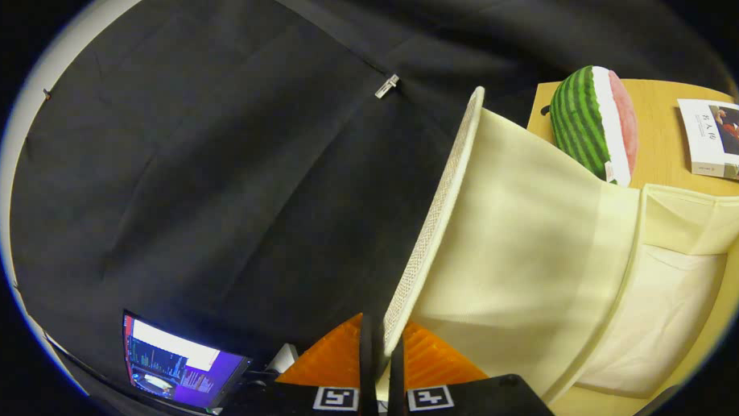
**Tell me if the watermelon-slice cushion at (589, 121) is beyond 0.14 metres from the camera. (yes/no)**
yes

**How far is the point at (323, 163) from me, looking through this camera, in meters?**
Somewhere near 0.739 metres.

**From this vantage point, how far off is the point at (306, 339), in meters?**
The depth is 0.749 metres.

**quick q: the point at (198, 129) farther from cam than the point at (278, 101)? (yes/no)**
no

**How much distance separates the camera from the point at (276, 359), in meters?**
The depth is 0.670 metres.

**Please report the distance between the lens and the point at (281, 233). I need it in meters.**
It's about 0.704 metres away.

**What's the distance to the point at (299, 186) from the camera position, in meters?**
Maybe 0.715 metres.

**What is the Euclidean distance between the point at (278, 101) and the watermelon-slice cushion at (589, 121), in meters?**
About 0.730 metres apart.

